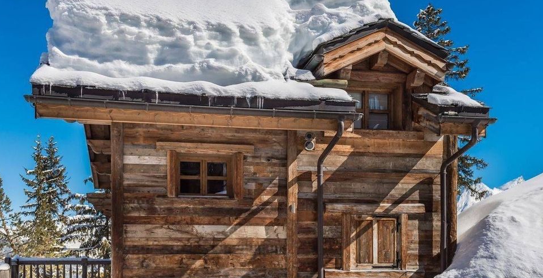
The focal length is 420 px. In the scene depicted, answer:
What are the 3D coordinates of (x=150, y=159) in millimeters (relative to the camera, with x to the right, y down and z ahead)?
(-2186, 375, 7499)

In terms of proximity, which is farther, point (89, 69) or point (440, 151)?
point (440, 151)

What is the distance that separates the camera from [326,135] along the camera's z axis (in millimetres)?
8388

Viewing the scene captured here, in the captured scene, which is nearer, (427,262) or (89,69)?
(89,69)

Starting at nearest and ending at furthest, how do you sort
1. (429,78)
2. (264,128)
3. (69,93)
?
(69,93)
(264,128)
(429,78)

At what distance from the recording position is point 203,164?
7.89m

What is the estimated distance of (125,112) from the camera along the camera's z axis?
701cm

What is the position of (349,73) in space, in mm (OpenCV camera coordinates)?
(1583, -1340, 8506)

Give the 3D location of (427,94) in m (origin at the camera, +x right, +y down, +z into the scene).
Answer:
(3.30, -0.95, 8.82)

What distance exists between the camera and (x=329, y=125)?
768 centimetres

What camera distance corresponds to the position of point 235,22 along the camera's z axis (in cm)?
842

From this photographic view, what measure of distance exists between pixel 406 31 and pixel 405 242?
425 centimetres

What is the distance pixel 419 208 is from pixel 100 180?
8.31 metres

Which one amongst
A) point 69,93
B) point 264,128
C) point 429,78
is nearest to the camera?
point 69,93

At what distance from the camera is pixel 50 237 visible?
79.4 feet

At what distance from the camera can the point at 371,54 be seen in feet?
27.8

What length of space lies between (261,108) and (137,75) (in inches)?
89.4

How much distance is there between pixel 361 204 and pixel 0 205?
89.1ft

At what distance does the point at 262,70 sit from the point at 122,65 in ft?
8.23

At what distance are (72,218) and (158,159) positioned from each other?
21.0m

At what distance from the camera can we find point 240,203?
7.73 metres

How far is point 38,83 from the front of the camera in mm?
6370
